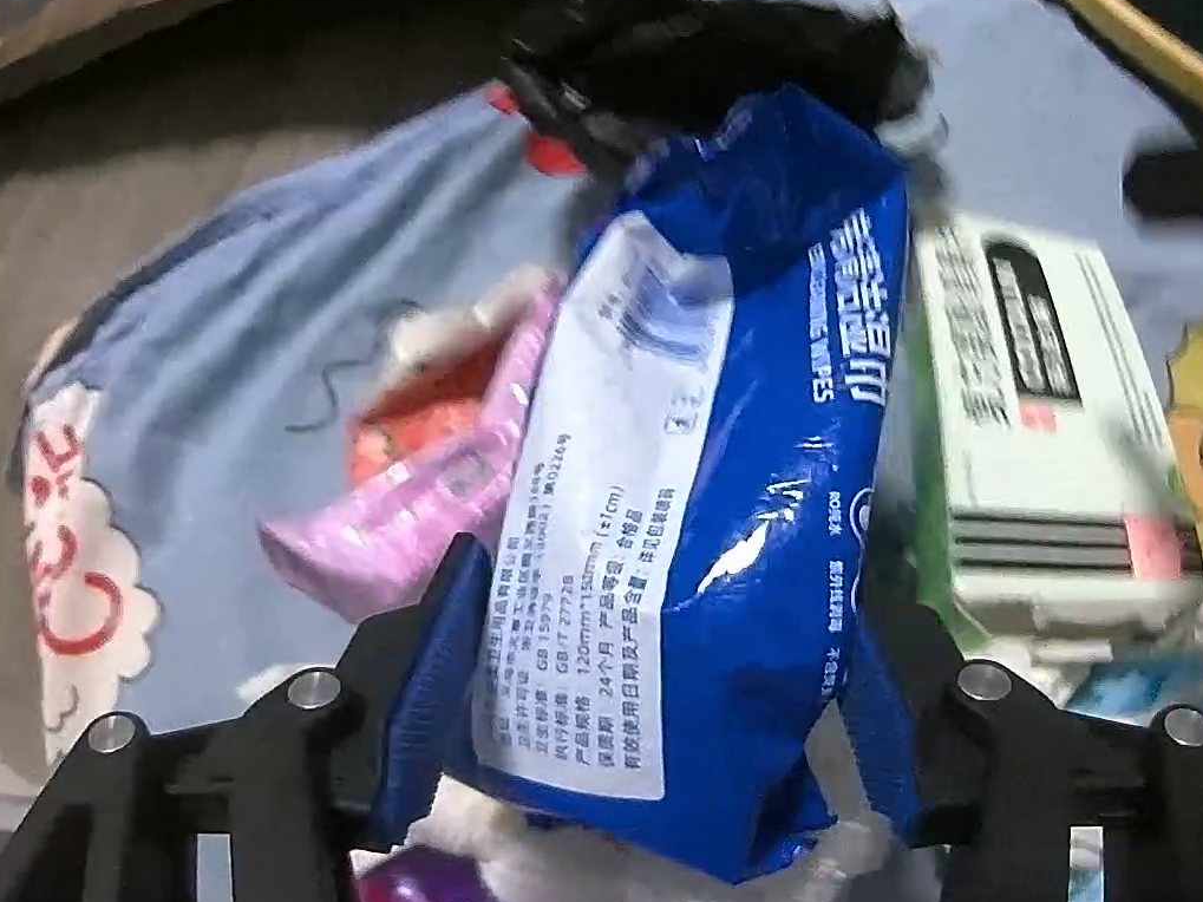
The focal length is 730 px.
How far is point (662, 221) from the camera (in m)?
0.147
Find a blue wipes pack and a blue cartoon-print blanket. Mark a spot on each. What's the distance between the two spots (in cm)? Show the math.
Blue wipes pack: pixel (667, 632), depth ≈ 10.5 cm
Blue cartoon-print blanket: pixel (182, 419), depth ≈ 22.2 cm
Gap across the image ≈ 17.3 cm
Depth gap = 22.2 - 10.5 = 11.7 cm
Straight-line distance = √(gap across the image² + depth gap²) = √(17.3² + 11.7²) = 20.9 cm
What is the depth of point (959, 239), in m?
0.204
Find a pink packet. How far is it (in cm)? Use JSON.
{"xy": [366, 553], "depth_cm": 16.1}
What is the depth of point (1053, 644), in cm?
13.7
